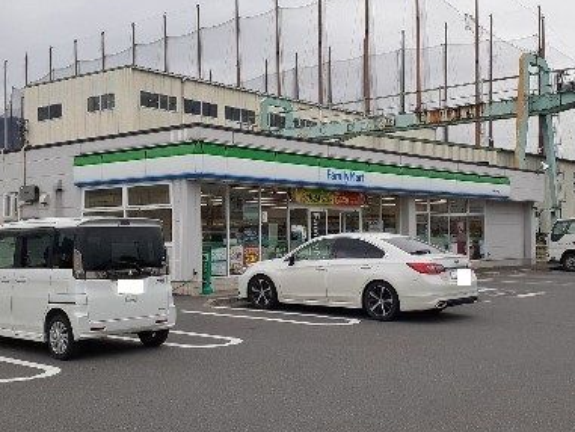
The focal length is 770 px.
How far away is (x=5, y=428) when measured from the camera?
6.19 m

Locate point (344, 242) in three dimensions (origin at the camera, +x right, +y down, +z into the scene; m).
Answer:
(1.06, 0.49, 14.04)

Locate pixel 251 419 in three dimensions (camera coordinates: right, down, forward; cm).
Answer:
(-30, 168, 634)

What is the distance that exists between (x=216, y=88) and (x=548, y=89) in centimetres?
1831

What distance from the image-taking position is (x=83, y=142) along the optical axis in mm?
21418

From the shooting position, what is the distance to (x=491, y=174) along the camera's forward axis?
30216mm

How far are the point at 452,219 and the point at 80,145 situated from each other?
14354mm

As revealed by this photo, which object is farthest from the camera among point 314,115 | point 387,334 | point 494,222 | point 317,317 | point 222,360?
point 314,115

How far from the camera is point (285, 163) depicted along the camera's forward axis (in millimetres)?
20753

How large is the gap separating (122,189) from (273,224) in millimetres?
4151

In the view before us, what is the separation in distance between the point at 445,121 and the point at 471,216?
17.1ft

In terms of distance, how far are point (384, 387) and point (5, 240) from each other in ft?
19.3

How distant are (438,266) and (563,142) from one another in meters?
38.3

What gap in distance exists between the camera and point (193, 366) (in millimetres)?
9004

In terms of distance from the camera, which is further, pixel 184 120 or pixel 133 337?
pixel 184 120

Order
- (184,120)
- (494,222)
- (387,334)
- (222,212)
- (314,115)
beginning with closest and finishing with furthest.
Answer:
(387,334)
(222,212)
(494,222)
(184,120)
(314,115)

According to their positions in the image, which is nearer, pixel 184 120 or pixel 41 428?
pixel 41 428

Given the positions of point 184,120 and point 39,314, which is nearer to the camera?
point 39,314

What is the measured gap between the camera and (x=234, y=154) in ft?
63.4

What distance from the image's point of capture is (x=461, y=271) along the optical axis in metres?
13.3

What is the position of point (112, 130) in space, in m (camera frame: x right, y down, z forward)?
(-8.77, -4.28, 39.02)

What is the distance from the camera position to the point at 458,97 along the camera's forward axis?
35.0 meters

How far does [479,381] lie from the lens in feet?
25.6
